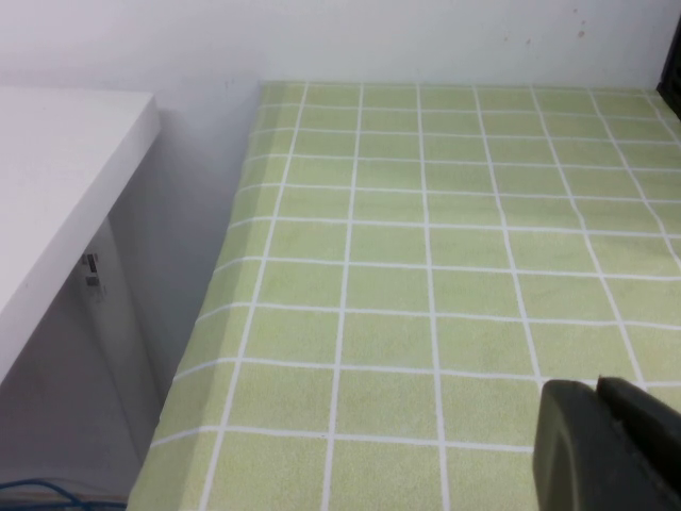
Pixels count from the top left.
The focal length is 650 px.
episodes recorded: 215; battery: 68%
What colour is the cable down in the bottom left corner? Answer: The cable there is blue.
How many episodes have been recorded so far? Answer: 215 episodes
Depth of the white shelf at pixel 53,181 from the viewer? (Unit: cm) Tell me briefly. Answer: Roughly 45.5 cm.
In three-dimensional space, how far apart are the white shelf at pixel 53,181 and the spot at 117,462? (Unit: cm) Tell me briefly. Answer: Approximately 51.7 cm.
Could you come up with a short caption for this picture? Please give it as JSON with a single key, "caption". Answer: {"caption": "A bare green surface with a white grid, seen past a dark gripper"}
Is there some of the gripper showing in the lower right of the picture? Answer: Yes, a dark part of it shows in the lower right corner.
